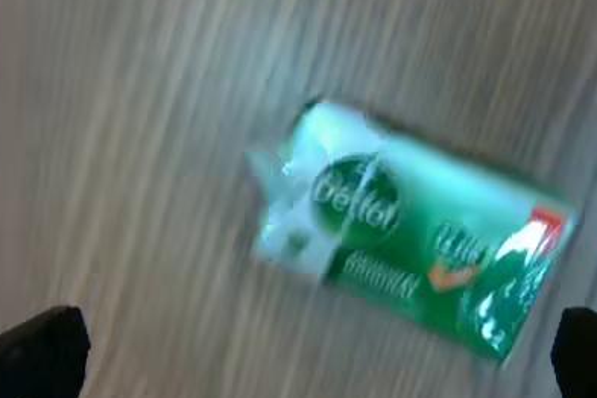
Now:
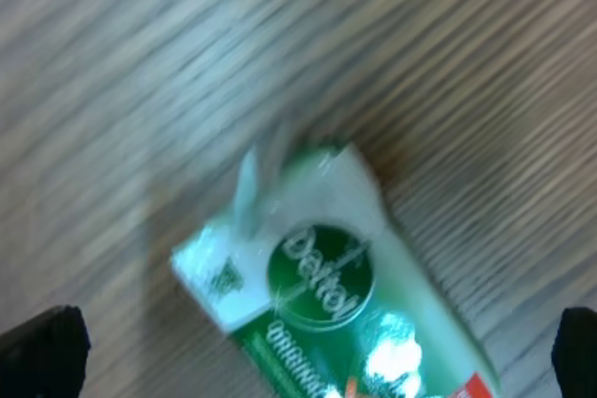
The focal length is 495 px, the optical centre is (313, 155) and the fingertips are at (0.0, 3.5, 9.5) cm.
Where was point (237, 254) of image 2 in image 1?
[290, 223]
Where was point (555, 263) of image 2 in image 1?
[569, 84]
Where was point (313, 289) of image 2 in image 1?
[354, 215]
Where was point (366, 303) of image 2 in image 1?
[400, 201]
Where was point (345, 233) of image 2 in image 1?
[350, 160]
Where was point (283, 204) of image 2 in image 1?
[296, 167]
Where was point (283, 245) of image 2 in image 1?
[313, 196]
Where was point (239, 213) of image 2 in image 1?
[274, 193]
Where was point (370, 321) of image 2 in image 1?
[416, 213]
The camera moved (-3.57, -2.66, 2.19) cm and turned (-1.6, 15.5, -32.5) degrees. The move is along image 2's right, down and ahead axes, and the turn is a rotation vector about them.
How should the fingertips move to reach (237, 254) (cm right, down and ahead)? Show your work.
In image 1: (290, 223)
Lens distortion: small
With the camera's turn undone = (290, 223) rotated by (1.6, -15.5, 32.5) degrees = (126, 150)
Parallax in x = 126 − 237 = -111 px
Pixels from centre = 126 − 313 = -187 px
Depth = (focal length × move right − pixels from centre × move ahead) / parallax = (495 × (-3.57) − (-187) × 2.19) / (-111) = (-1767.15 − (-409.53)) / (-111) = -1357.62 / (-111) = 12.2 cm
Right of the camera = (x − centre x) × depth / focal length = (237 − 313) × 12.2 / 495 = -1.9 cm
Down from the camera = (y − centre y) × depth / focal length = (254 − 155) × 12.2 / 495 = 2.4 cm
Offset = (right, down, depth) − fingertips = (-1.9, 2.4, 12.2) − (0.0, 3.5, 9.5) = (-1.9, -1.1, 2.7) cm
Between the fingers? no
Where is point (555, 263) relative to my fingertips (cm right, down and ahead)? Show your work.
In image 1: (569, 84)
Lens distortion: small
With the camera's turn undone = (569, 84) rotated by (1.6, -15.5, 32.5) degrees = (425, 178)
Parallax in x = 425 − 555 = -130 px
Pixels from centre = 425 − 313 = 112 px
Depth = (focal length × move right − pixels from centre × move ahead) / parallax = (495 × (-3.57) − 112 × 2.19) / (-130) = (-1767.15 − 245.28) / (-130) = -2012.43 / (-130) = 15.5 cm
Right of the camera = (x − centre x) × depth / focal length = (555 − 313) × 15.5 / 495 = 7.6 cm
Down from the camera = (y − centre y) × depth / focal length = (263 − 155) × 15.5 / 495 = 3.4 cm
Offset = (right, down, depth) − fingertips = (7.6, 3.4, 15.5) − (0.0, 3.5, 9.5) = (7.6, -0.1, 6.0) cm
Between the fingers? no
